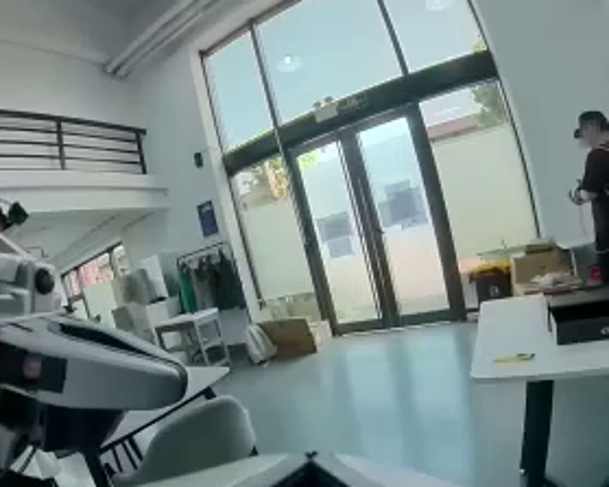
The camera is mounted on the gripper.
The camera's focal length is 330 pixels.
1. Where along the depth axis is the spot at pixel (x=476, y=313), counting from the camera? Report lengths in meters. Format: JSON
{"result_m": 3.30}
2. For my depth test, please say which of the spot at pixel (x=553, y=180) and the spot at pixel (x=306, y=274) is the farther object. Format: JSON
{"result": "spot at pixel (x=306, y=274)"}
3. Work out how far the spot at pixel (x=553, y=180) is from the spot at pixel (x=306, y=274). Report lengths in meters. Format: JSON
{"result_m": 2.98}
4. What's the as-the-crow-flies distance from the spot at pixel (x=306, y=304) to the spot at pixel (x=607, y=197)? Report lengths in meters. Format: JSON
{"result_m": 3.41}
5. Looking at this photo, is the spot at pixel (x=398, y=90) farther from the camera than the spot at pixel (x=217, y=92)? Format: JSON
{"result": false}
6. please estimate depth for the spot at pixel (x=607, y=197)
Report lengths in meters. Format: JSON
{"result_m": 1.71}
